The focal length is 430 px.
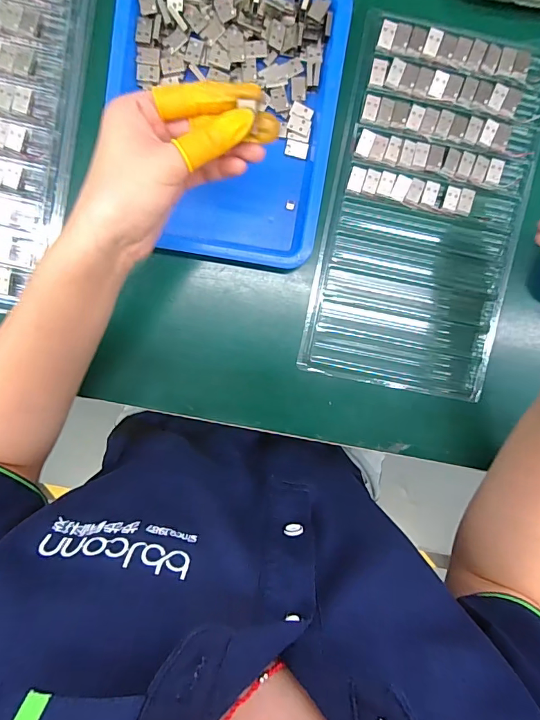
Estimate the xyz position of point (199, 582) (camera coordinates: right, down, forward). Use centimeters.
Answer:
(-3.4, 10.7, 20.1)

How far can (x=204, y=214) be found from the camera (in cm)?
35.8

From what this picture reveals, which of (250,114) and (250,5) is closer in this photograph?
(250,114)

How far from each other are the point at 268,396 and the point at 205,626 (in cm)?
23.7

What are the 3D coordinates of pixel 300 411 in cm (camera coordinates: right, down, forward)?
(2.8, 4.7, 37.7)

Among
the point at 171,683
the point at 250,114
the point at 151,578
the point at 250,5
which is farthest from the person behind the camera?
the point at 250,5

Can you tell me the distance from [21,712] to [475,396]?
368mm

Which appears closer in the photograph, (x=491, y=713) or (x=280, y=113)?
(x=491, y=713)

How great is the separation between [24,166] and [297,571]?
0.357 metres

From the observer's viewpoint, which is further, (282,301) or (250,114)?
(282,301)

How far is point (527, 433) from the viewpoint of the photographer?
31.5cm

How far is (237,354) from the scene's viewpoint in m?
0.378

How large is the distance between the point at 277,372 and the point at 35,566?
0.755 feet

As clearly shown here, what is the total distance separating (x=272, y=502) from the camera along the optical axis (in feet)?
0.852

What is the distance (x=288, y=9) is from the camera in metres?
0.333

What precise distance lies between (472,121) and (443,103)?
0.028m

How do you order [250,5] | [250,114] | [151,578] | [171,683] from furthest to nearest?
[250,5] > [250,114] > [151,578] > [171,683]

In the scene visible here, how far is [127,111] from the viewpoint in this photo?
0.248 m

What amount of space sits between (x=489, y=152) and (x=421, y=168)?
0.192ft

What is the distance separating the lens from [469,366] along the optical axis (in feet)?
1.249

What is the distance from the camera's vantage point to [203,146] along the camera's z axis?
252mm

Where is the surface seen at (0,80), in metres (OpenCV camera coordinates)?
(-0.207, -0.214, 0.333)

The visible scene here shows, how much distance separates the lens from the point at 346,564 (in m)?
0.235
